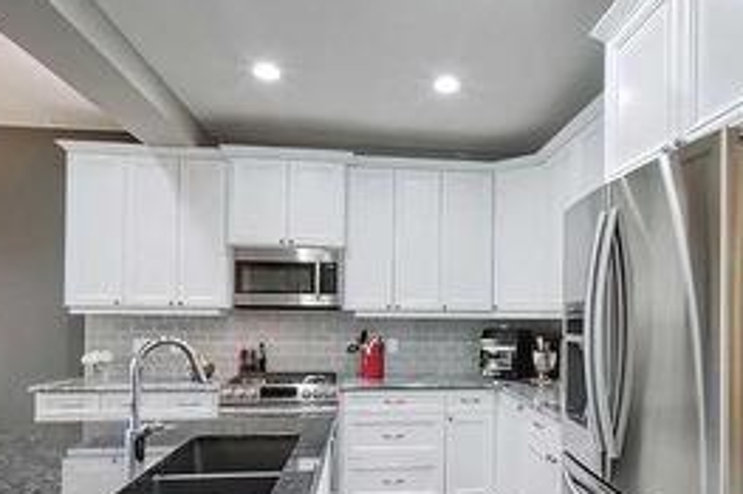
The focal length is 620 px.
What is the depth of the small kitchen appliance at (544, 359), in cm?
424.2
